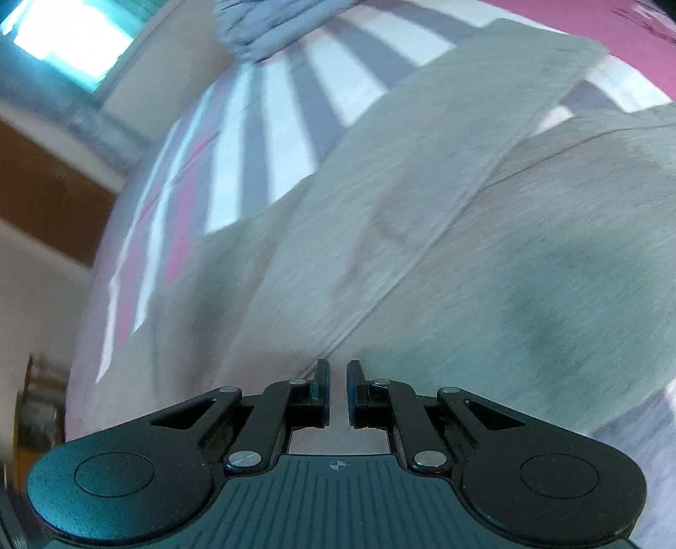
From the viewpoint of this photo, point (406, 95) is 185mm away.
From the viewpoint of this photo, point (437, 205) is 149mm away.
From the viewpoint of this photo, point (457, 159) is 150mm away.
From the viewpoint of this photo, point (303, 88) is 343mm away.
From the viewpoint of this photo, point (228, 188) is 334mm away.
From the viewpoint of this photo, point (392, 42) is 285mm away.
